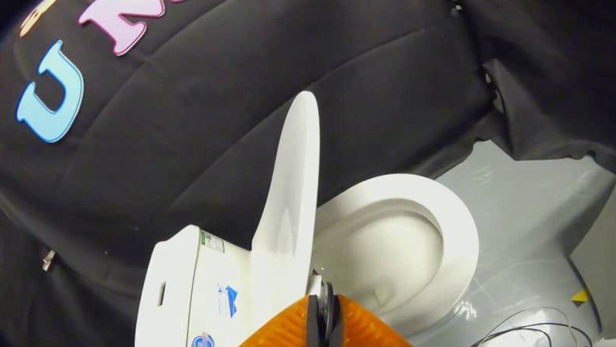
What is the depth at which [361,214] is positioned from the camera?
523mm

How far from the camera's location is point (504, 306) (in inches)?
18.66

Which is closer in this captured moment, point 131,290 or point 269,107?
point 269,107

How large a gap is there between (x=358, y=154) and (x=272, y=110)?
32.1 cm

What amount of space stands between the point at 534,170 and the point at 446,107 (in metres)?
0.466

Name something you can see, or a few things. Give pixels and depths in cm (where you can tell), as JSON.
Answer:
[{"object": "lid", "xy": [291, 195]}, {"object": "grey floor", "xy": [519, 203], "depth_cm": 66.8}, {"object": "tank", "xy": [186, 295], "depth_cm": 36.9}, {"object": "bowl", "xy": [391, 249], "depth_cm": 52.4}, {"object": "seat", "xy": [453, 230], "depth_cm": 35.7}]

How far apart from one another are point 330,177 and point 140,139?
2.017 feet

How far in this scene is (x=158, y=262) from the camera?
504 millimetres

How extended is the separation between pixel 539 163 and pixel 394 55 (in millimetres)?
752

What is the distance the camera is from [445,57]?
26.89 inches

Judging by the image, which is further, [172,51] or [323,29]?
[323,29]

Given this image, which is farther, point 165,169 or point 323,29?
point 165,169

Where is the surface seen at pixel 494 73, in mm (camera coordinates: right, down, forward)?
(665, -450, 676)

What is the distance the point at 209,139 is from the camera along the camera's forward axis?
0.674 metres

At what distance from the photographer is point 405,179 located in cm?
49.4

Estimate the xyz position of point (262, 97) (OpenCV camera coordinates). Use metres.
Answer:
(-0.123, -0.235, 0.653)

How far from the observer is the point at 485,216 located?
71.7 cm

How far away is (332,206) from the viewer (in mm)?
548
